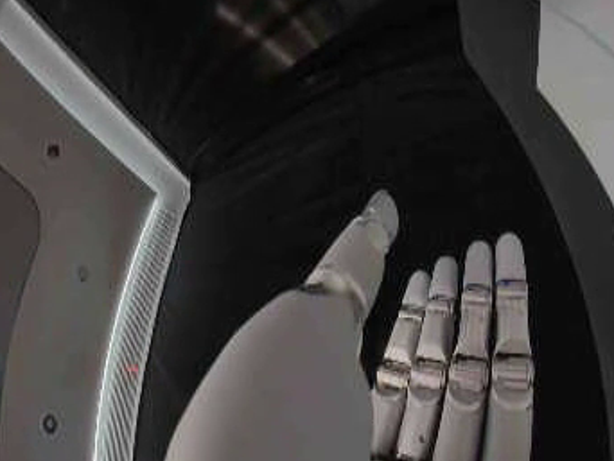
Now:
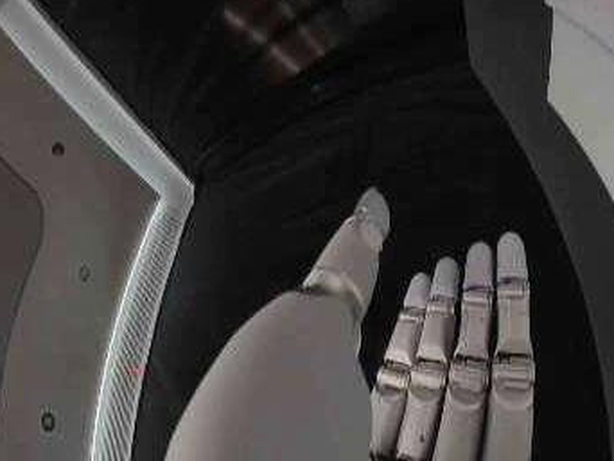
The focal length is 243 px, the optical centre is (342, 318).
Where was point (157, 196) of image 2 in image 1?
[153, 193]
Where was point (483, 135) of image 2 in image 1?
[479, 125]
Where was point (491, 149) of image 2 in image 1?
[486, 139]
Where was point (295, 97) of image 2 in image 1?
[290, 91]
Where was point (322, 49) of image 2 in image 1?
[315, 41]
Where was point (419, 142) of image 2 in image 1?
[414, 133]
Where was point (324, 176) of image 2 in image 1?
[320, 169]
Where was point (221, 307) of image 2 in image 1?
[220, 303]
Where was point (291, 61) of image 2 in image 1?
[285, 55]
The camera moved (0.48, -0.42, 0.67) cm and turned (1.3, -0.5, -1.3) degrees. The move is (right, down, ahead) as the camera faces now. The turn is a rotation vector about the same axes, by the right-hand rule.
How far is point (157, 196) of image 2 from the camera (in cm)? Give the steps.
Same point in image 1: (153, 193)
Lens distortion: too large to triangulate
Estimated depth: about 124.4 cm
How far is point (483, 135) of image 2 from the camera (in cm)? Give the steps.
Same point in image 1: (479, 125)
Lens distortion: too large to triangulate
Estimated depth: about 69.4 cm
